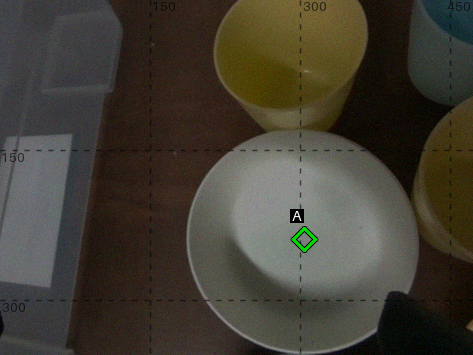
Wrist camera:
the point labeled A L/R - Right
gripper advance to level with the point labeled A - 14 centimetres
